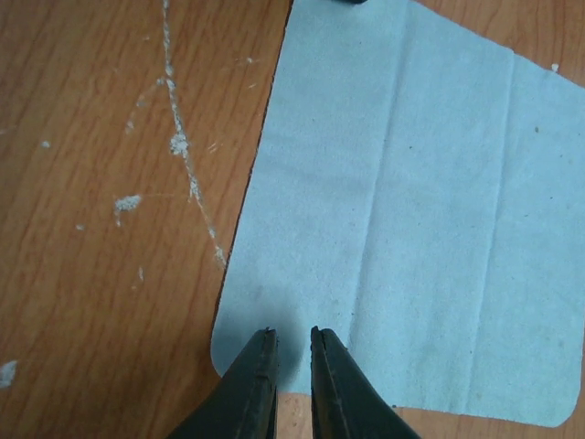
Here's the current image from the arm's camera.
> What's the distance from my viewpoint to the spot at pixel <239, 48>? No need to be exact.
Somewhere near 4 inches.
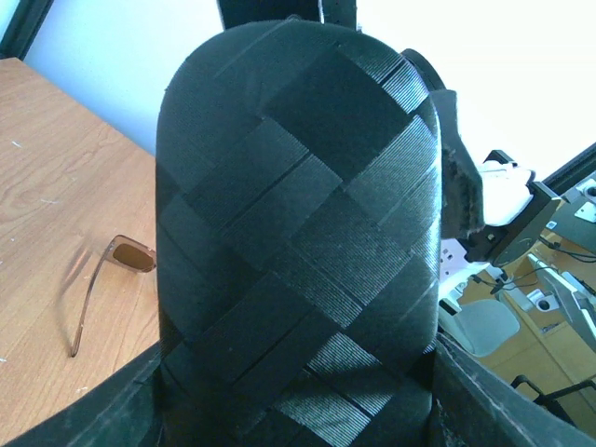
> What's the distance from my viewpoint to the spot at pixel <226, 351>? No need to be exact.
Somewhere near 3 inches.
